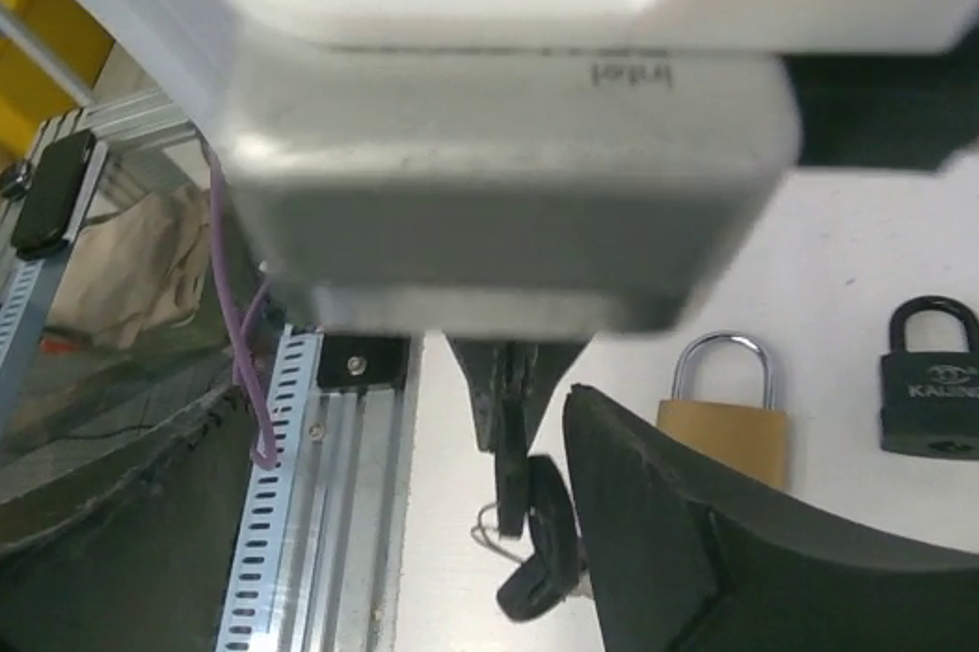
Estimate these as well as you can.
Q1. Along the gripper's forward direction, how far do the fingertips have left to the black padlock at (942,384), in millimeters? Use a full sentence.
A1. In the gripper's forward direction, the gap from the tips to the black padlock at (942,384) measures 117mm.

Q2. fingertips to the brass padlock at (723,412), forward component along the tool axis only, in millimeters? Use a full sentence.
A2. Looking down the gripper's axis, the fingertips are behind the brass padlock at (723,412) by 130mm.

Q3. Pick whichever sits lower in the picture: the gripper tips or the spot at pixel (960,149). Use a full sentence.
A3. In the picture, the gripper tips appear lower than the spot at pixel (960,149).

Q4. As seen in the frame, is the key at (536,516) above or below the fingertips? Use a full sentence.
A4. The key at (536,516) appears below the fingertips in the frame.

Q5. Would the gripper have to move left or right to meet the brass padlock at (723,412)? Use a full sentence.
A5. To center on the brass padlock at (723,412), the arm must translate right.

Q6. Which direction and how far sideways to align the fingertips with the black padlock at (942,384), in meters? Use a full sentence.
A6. For the fingers to line up with the black padlock at (942,384), the hand should shift 0.263m right.

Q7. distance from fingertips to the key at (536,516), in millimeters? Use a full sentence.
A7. From the end effector fingertips to the key at (536,516) it is 37mm.

